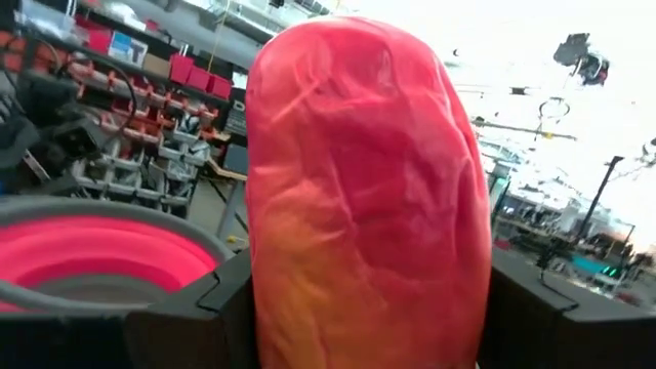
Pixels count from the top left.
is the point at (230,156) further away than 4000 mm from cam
No
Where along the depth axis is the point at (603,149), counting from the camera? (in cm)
342.1 cm
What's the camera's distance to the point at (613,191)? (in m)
3.236 m
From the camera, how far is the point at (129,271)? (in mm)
363 mm
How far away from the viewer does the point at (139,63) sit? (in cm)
205.9 cm
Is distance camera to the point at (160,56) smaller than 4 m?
Yes
